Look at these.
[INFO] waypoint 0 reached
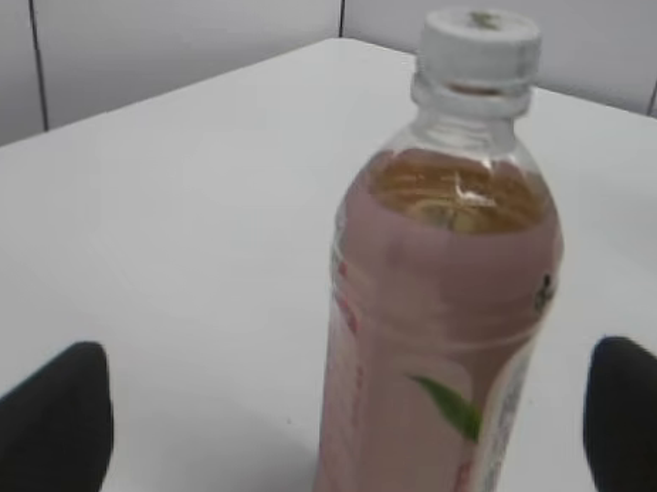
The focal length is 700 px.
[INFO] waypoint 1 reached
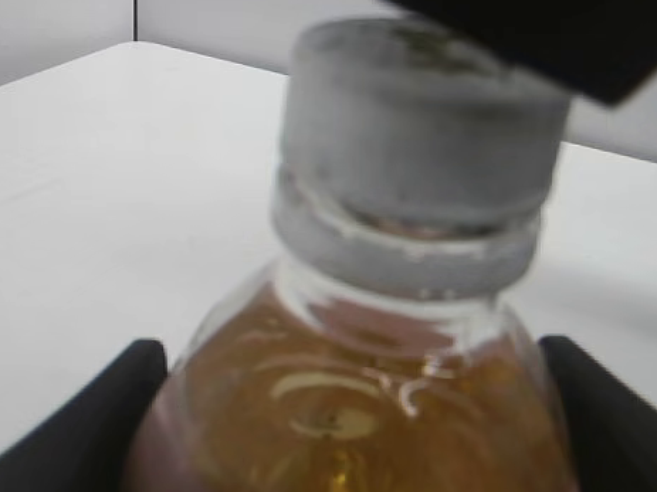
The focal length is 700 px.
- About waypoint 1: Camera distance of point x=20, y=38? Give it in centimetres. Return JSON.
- {"estimate_cm": 65.8}
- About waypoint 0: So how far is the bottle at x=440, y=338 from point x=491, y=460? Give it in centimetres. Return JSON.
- {"estimate_cm": 6.2}
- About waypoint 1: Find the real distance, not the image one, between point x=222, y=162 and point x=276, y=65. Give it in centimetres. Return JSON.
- {"estimate_cm": 23.4}
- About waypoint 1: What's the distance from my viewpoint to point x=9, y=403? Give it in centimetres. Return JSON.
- {"estimate_cm": 30.9}
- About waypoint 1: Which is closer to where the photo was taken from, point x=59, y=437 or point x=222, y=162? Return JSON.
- {"estimate": "point x=59, y=437"}
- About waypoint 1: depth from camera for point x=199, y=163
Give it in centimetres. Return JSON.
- {"estimate_cm": 52.3}
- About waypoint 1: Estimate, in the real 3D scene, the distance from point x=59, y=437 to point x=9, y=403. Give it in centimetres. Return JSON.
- {"estimate_cm": 24.5}
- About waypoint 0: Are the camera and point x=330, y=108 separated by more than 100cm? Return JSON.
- {"estimate": false}
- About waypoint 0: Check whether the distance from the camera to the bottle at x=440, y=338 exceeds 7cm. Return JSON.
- {"estimate": true}
